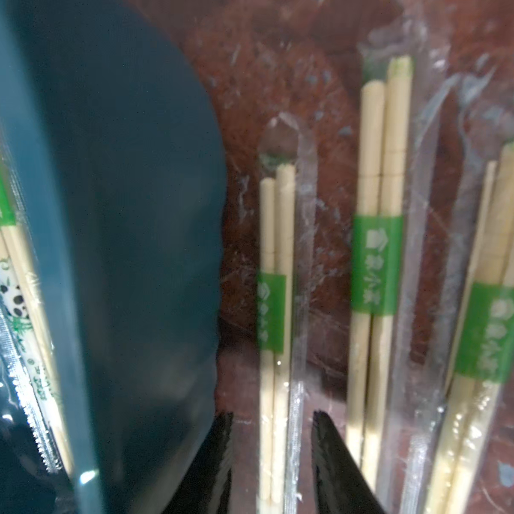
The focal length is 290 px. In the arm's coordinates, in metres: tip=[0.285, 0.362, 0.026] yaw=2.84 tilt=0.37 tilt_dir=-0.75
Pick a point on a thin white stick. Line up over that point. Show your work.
Thin white stick: at (372, 93)
Spot straight below the gripper: (285, 395)
Error right in the image ≈ 0.021 m
Error up in the image ≈ 0.092 m
Image right, in the arm's axes = (cos(yaw), sin(yaw)) = (cos(2.84), sin(2.84)) = (-0.955, 0.297)
Image up, in the arm's axes = (-sin(yaw), cos(yaw)) = (-0.297, -0.955)
Move = error right × image right + error up × image up = 0.021 × (-0.955, 0.297) + 0.092 × (-0.297, -0.955) = (-0.047, -0.082) m
Target = tip + move = (0.285, 0.362) + (-0.047, -0.082) = (0.238, 0.280) m
Distance to move = √((-0.047)² + (-0.082)²) = 0.095 m
Lined up before the move (within 0.02 m)? 0.095 ≥ 0.02, so no
